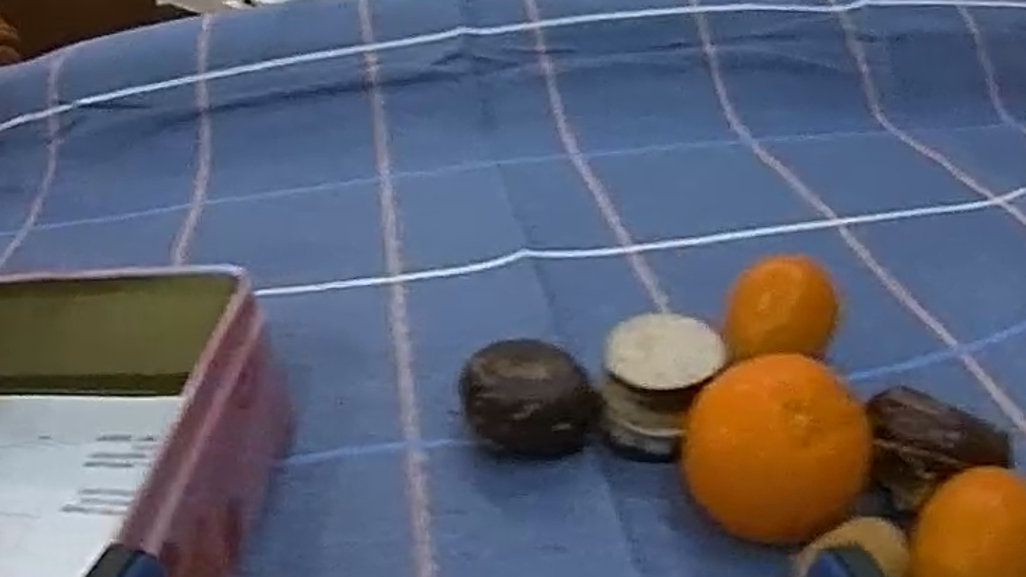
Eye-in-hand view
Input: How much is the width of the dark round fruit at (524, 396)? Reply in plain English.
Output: That'd be about 1.4 inches.
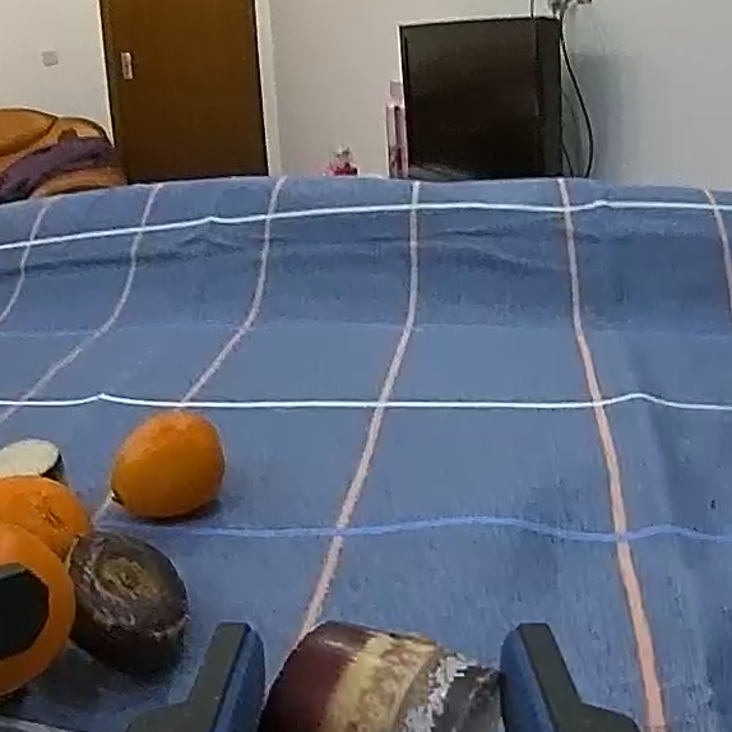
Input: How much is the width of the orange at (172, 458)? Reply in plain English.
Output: That'd be about 1.5 inches.
